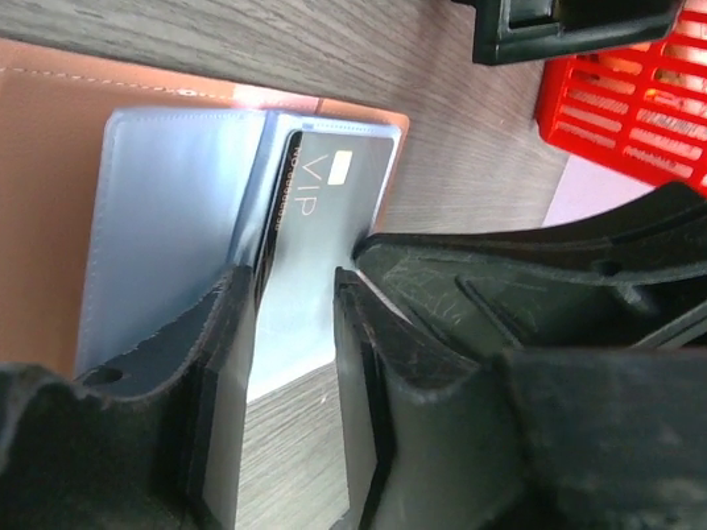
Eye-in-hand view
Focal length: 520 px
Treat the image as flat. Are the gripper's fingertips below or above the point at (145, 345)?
above
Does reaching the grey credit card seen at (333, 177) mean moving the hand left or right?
right
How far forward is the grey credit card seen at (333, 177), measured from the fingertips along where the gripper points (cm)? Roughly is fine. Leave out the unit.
3
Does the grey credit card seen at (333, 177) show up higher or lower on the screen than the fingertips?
higher
